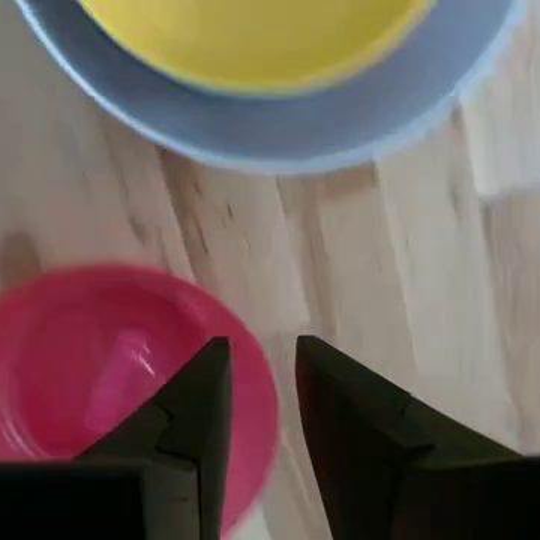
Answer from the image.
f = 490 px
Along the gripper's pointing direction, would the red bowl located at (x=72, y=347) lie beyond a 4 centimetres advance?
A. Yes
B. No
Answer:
A
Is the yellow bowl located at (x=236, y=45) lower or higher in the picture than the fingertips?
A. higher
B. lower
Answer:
A
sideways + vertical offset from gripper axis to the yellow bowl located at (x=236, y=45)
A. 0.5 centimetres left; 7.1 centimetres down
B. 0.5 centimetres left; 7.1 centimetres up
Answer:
B
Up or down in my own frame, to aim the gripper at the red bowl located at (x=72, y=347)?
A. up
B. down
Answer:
B
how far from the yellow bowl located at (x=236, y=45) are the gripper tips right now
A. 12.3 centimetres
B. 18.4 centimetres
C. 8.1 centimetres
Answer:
A
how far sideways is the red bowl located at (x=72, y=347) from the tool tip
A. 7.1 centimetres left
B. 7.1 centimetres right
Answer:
A
